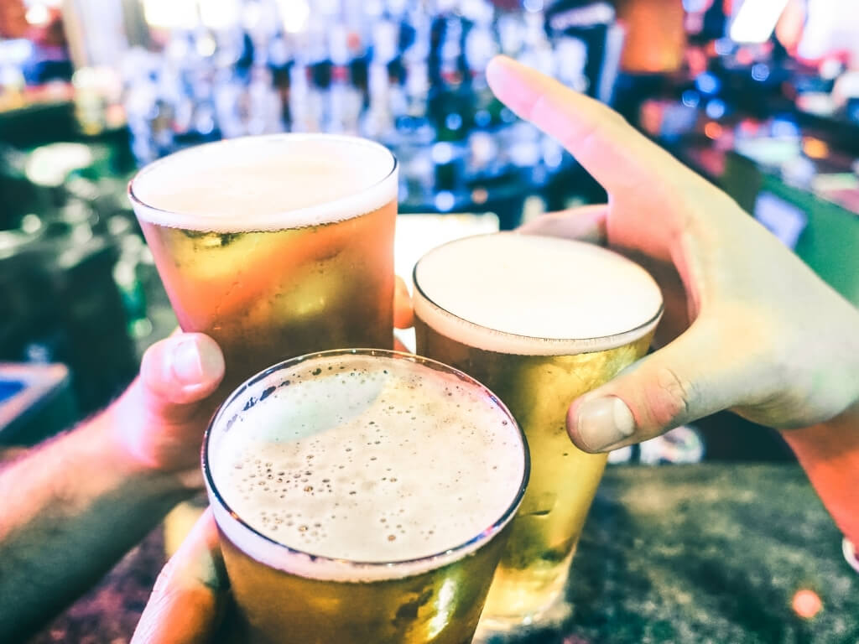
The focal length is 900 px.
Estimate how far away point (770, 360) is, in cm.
32.0
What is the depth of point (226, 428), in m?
0.277
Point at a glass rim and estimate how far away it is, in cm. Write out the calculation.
Pixel: (351, 562)
Opposite edges: (206, 433), (521, 502)
Size in pixels = sqrt((521 - 206)**2 + (502 - 433)**2) = 322 px
Real size ~ 8.6 cm
Distance from the camera = focal length * real size / size in pixels = 900 * 8.6 / 322 = 24.0 cm
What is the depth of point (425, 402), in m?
0.297
